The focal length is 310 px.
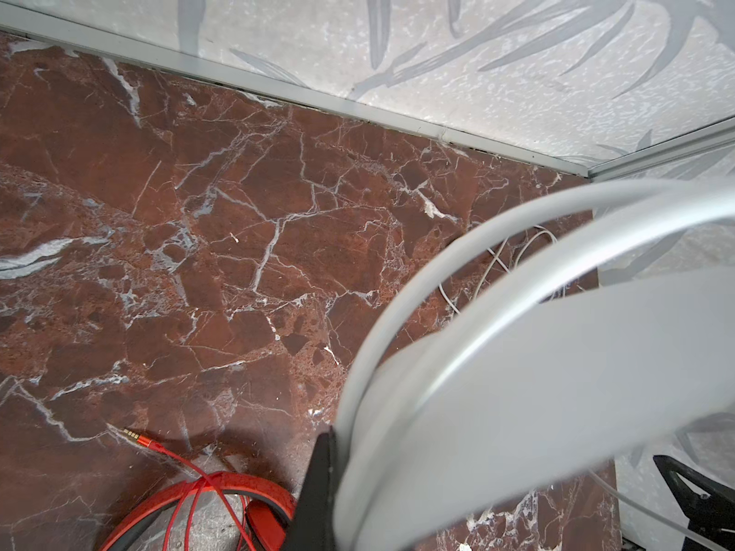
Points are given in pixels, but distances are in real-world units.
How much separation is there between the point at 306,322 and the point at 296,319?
0.040 feet

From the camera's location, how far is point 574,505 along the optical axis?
581 mm

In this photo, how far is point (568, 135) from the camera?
59.4cm

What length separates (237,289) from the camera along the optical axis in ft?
1.052

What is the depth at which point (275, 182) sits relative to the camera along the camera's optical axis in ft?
1.151

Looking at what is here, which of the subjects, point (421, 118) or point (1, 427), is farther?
point (421, 118)

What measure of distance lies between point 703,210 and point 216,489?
1.092ft

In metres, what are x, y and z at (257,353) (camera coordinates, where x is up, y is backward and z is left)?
(-0.080, -0.326, 0.121)

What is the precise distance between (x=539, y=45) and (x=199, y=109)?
15.52 inches

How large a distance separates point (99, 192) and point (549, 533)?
773mm

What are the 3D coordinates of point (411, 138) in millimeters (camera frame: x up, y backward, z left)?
(186, -458, -61)

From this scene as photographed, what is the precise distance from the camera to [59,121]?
0.834ft

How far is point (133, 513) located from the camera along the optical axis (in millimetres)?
244

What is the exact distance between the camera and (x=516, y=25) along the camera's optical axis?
35.0 centimetres

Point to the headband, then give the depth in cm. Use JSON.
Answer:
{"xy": [153, 503], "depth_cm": 24.3}

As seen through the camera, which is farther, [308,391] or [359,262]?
[359,262]

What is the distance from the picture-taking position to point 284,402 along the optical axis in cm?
33.7

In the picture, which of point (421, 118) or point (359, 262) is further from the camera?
point (421, 118)
